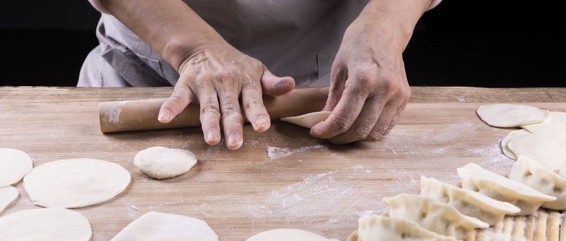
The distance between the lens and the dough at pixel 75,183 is 462 mm.
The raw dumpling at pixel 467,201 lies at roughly 422 mm from the camera.
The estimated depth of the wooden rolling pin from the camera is 556 mm.
